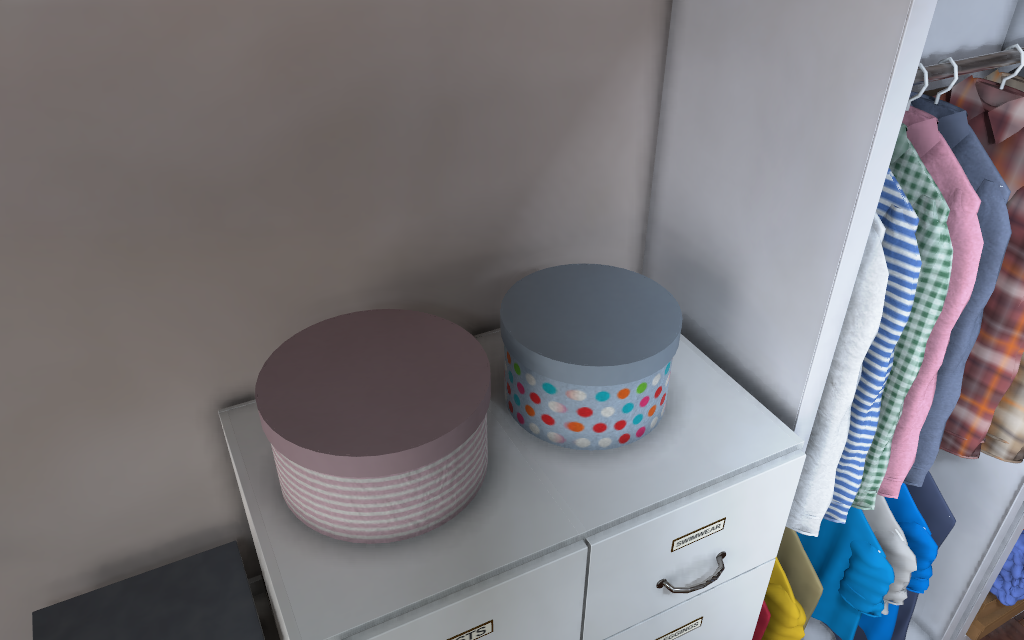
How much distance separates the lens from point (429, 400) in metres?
1.041

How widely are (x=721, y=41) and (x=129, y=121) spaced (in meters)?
0.829

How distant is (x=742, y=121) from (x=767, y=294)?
267mm

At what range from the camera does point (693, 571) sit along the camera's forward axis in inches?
48.57

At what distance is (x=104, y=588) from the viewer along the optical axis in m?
1.281

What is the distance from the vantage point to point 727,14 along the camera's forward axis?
1.172 metres

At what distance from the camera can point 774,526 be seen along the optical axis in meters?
1.280

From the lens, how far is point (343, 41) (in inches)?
42.34

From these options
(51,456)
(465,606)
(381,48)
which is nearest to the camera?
(465,606)

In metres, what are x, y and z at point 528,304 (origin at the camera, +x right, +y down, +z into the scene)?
(0.025, -0.024, 1.223)

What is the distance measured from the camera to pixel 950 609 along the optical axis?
2.223m

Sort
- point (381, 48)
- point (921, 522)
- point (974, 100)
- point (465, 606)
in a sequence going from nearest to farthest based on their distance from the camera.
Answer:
point (465, 606) → point (381, 48) → point (974, 100) → point (921, 522)

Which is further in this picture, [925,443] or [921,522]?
[921,522]

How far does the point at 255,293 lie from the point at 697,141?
2.418ft

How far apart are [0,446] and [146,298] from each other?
0.991ft

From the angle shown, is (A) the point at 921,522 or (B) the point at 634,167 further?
(A) the point at 921,522

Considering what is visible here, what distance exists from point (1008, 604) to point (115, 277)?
7.621ft

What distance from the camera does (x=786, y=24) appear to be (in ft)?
3.534

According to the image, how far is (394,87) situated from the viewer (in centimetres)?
114.2

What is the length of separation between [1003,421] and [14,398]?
168.7cm

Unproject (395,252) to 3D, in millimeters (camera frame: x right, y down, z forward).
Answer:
(-186, -108, 1286)

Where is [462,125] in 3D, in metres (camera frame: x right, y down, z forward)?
(-0.075, -0.295, 1.222)

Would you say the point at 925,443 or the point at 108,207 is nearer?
the point at 108,207
